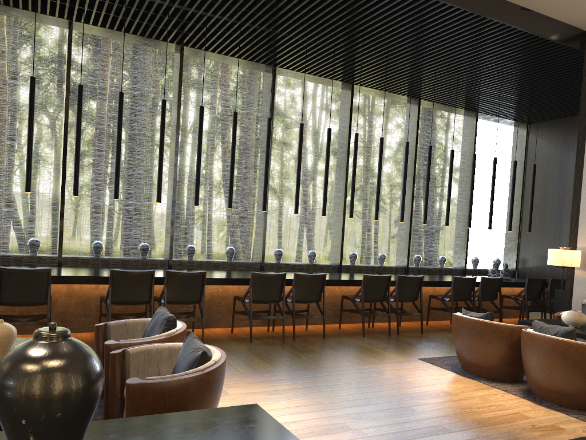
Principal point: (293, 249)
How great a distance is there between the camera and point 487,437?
11.5 ft

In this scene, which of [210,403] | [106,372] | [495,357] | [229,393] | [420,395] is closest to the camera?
[210,403]

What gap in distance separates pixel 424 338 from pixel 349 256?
2.65 metres

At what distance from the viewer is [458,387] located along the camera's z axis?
466 cm

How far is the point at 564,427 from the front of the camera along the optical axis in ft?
12.4

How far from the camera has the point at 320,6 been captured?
5.82m

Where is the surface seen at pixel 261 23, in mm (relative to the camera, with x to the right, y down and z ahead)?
(-412, -2939, 6572)

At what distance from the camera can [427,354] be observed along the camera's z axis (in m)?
5.93

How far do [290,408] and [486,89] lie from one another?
7005 mm

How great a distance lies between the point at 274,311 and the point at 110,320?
2175mm

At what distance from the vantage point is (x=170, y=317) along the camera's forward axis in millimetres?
3573

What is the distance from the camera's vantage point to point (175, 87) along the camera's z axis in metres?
7.47

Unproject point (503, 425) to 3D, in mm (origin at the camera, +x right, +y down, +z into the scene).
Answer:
(1556, 1300, 3749)

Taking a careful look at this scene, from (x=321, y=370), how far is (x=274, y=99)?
484cm

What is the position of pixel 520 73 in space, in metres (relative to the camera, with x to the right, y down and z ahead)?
(3.44, -2.67, 7.65)

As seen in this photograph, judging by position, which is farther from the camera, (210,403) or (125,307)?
(125,307)

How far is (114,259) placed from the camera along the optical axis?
7226 millimetres

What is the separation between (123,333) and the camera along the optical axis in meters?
3.89

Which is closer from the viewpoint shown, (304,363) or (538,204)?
(304,363)

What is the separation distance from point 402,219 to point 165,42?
441 cm

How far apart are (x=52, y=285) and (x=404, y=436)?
4.26 metres

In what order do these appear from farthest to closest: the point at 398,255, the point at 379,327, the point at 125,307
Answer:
the point at 398,255 → the point at 379,327 → the point at 125,307

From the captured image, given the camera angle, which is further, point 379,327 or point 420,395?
point 379,327
